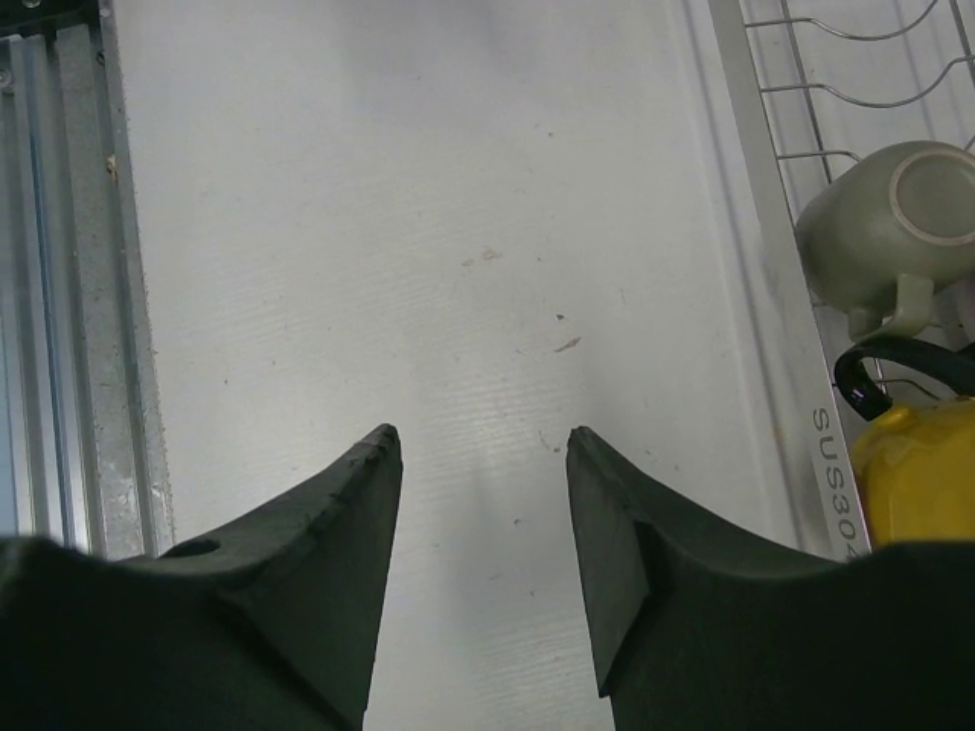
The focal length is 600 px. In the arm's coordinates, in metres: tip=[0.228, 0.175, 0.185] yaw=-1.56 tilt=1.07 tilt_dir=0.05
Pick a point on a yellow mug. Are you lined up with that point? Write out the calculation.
Yellow mug: at (911, 457)
Going straight down, the gripper lands at: (508, 461)
Offset right in the image ≈ 0.152 m
Offset up in the image ≈ -0.001 m
Image right, in the arm's axes = (cos(yaw), sin(yaw)) = (cos(-1.56), sin(-1.56)) = (0.011, -1.000)
Image up, in the arm's axes = (-sin(yaw), cos(yaw)) = (1.000, 0.011)
Move = offset right × image right + offset up × image up = 0.152 × (0.011, -1.000) + (-0.001) × (1.000, 0.011) = (0.001, -0.152) m
Target = tip + move = (0.228, 0.175) + (0.001, -0.152) = (0.229, 0.023) m
Length of the move = √(0.001² + (-0.152)²) = 0.152 m
Lined up (within 0.02 m)? 0.152 ≥ 0.02, so no
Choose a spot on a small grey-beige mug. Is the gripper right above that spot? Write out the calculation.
Small grey-beige mug: at (885, 236)
Going straight down, the gripper lands at: (508, 461)
Offset right in the image ≈ 0.149 m
Offset up in the image ≈ 0.083 m
Image right, in the arm's axes = (cos(yaw), sin(yaw)) = (cos(-1.56), sin(-1.56)) = (0.011, -1.000)
Image up, in the arm's axes = (-sin(yaw), cos(yaw)) = (1.000, 0.011)
Move = offset right × image right + offset up × image up = 0.149 × (0.011, -1.000) + 0.083 × (1.000, 0.011) = (0.085, -0.148) m
Target = tip + move = (0.228, 0.175) + (0.085, -0.148) = (0.313, 0.027) m
Length of the move = √(0.085² + (-0.148)²) = 0.171 m
Lined up (within 0.02 m)? 0.171 ≥ 0.02, so no
